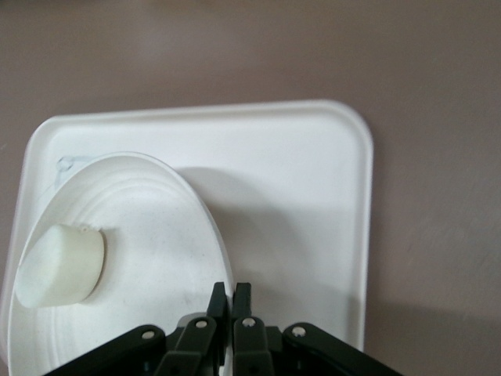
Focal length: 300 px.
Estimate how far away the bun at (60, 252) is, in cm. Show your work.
Actual size ~ 5.4 cm
Edge pixels: (60, 224), (60, 305)
Apparent size = 305 - 224 = 81 px
Distance from the camera = focal length * actual size / apparent size = 300 * 5.4 / 81 = 20.0 cm
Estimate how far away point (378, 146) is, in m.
0.188
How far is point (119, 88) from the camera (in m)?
0.272
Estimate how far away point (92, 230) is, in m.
0.217
